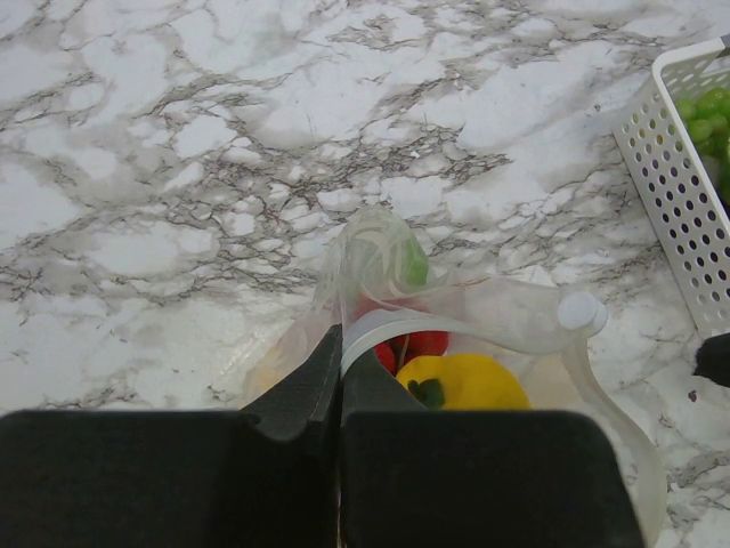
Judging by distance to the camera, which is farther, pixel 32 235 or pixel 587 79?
pixel 587 79

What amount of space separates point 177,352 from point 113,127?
228 mm

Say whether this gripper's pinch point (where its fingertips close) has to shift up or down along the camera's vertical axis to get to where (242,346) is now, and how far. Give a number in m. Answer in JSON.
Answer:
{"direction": "down", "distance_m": 0.039}

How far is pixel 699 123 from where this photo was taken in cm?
38.3

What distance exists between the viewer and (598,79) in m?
0.437

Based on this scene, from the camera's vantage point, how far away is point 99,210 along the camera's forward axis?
409 mm

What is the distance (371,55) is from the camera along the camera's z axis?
1.450 feet

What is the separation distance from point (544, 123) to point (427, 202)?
0.462 feet

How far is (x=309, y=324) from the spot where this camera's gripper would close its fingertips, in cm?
24.2

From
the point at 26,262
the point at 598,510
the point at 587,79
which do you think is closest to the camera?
the point at 598,510

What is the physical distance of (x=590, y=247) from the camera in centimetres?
40.3

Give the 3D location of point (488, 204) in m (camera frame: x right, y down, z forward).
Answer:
(0.110, -0.069, 0.411)

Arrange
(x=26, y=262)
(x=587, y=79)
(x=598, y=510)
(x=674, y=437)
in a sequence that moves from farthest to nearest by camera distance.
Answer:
(x=587, y=79) > (x=26, y=262) > (x=674, y=437) > (x=598, y=510)

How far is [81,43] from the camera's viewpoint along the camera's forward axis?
444mm

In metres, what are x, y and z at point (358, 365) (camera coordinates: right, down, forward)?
(-0.002, 0.020, 0.106)

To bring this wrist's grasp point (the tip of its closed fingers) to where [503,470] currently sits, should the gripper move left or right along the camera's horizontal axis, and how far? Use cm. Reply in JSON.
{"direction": "right", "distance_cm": 1.6}

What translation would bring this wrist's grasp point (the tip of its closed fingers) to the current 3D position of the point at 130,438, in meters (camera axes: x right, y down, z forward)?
(-0.010, -0.007, -0.117)

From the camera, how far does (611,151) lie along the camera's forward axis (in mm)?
422

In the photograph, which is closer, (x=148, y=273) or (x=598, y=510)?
(x=598, y=510)

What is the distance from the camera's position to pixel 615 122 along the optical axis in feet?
1.358

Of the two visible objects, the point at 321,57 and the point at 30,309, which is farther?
the point at 321,57

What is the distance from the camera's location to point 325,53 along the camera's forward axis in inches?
17.41

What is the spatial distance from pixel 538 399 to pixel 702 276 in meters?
0.165

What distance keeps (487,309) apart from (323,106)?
24.6cm

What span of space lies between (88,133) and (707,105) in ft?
1.874

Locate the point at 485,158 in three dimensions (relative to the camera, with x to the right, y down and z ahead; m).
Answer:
(0.110, -0.114, 0.420)

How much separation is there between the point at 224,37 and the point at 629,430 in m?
0.524
